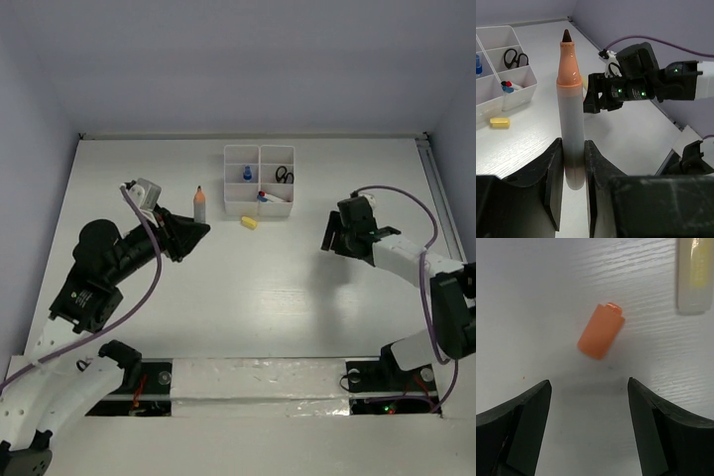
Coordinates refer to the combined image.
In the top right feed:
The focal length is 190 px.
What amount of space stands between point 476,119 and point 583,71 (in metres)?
0.41

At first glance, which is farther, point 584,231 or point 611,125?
point 611,125

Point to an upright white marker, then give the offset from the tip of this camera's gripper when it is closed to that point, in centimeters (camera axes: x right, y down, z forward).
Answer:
[570,99], offset (0.3, -2.9, -4.9)

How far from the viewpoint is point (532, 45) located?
66.0cm

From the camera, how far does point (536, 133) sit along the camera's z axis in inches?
18.96

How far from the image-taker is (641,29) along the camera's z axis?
30.16 inches

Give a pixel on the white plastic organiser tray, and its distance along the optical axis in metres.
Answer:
(477, 106), 0.377 metres

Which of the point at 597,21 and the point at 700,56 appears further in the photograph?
the point at 597,21

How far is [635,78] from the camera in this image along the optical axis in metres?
0.43

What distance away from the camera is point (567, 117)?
0.10 meters

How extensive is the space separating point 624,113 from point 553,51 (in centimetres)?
33.8

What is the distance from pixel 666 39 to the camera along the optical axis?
729mm

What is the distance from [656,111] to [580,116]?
2.361ft

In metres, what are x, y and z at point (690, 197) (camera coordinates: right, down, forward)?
(0.016, 0.013, 0.033)

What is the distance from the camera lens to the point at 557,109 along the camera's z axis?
0.56m

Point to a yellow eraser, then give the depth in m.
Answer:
(499, 122), 0.433 m

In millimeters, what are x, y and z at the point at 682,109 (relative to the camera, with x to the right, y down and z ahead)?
(352, -37, 805)

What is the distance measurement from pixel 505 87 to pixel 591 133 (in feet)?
0.87

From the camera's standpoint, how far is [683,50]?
0.71m

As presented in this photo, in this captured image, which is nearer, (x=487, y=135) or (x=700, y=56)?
(x=487, y=135)
